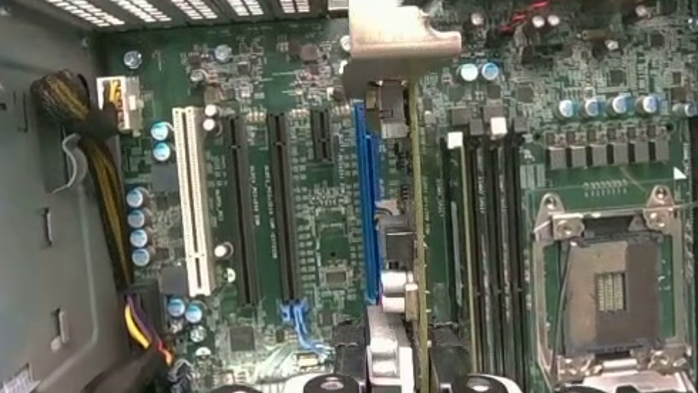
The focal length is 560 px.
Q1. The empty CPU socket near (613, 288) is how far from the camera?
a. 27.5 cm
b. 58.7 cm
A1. a. 27.5 cm

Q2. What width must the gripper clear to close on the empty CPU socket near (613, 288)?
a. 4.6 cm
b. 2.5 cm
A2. a. 4.6 cm

